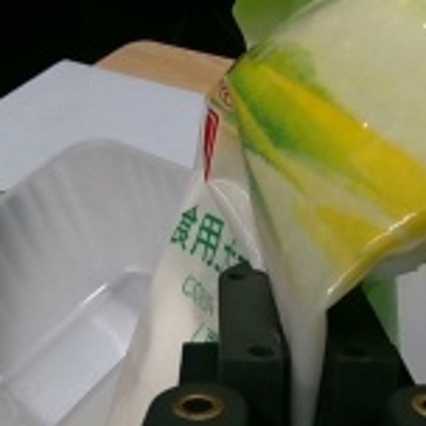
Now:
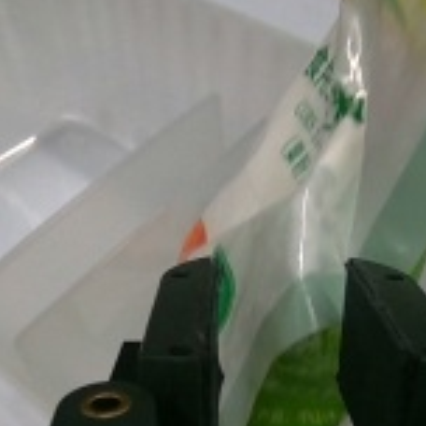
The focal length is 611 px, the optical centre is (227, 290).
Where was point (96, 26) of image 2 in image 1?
[147, 201]
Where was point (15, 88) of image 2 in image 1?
[87, 253]
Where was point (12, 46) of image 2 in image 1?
[83, 222]
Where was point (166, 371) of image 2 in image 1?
on the gripper
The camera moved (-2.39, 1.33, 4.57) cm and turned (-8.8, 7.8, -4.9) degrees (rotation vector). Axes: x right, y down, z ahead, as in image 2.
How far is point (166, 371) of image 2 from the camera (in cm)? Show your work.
In image 1: it moves with the camera, so can't triangulate
Depth ≈ 7.9 cm
